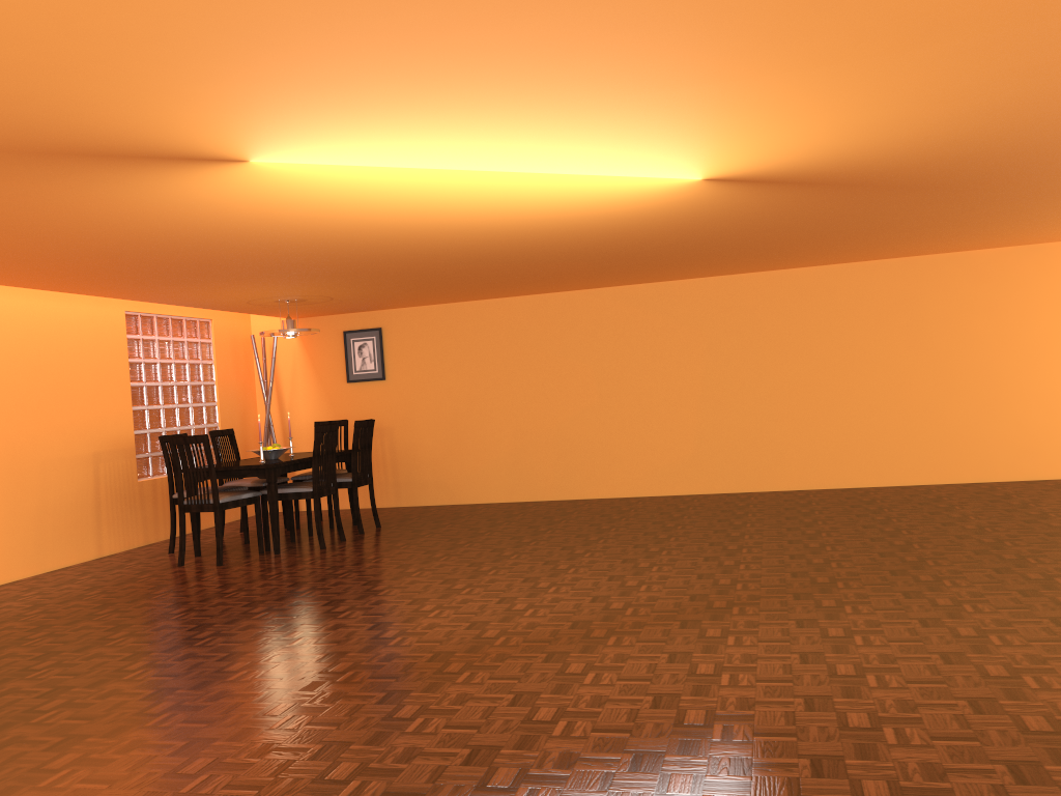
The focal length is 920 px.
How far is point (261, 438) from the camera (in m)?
6.141
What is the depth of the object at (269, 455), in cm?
643.8
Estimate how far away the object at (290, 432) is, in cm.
670.8
